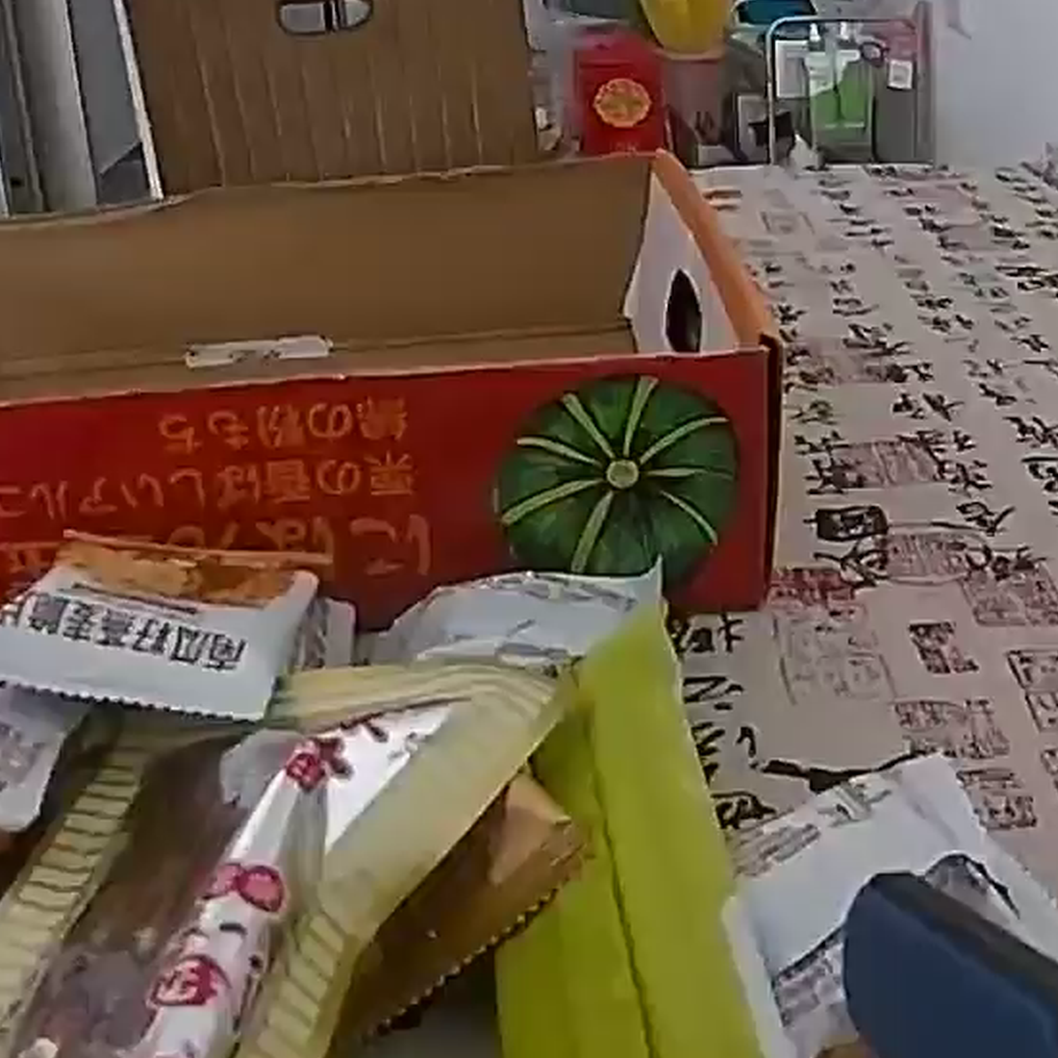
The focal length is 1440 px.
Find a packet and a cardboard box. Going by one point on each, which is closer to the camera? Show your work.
Packet: pixel (170, 629), depth ≈ 27.7 cm
Cardboard box: pixel (320, 39), depth ≈ 130.9 cm
Comparison: 27.7 < 130.9
Closer to the camera: packet
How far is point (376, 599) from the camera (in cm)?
36.2
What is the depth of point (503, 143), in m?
1.358
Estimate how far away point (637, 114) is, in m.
1.989
